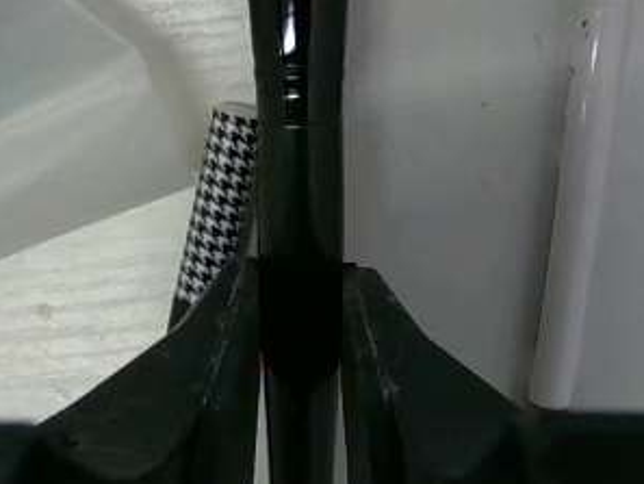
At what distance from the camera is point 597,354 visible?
0.161 m

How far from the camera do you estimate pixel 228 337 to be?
0.106 metres

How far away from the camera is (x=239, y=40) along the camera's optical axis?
0.475 ft

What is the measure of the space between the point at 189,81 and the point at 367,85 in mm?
31

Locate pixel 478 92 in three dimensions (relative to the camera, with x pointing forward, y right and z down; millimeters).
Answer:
(147, 27, -26)

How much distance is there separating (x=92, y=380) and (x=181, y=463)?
0.348ft

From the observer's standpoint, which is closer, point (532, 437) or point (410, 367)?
point (532, 437)

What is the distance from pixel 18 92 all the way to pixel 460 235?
7.9 centimetres

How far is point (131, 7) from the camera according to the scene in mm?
143

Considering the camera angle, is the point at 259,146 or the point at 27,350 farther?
the point at 27,350

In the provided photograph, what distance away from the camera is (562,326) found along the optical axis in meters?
0.158

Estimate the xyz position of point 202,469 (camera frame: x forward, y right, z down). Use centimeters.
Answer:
(7.0, -1.0, 1.8)

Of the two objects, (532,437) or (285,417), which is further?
(285,417)

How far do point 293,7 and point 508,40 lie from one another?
4.3 cm

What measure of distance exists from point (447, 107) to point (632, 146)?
0.109ft

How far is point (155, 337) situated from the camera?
16.1 cm

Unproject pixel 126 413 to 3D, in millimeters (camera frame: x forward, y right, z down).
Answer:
(83, -19, 16)

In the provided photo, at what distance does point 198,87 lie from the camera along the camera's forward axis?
0.147 meters

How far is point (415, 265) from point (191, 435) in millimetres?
87

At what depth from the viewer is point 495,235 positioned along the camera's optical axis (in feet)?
0.507

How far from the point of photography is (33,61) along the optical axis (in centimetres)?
12.2

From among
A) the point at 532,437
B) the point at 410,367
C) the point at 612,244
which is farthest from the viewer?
the point at 612,244

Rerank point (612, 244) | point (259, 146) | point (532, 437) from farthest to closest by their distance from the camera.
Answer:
point (612, 244) > point (259, 146) > point (532, 437)
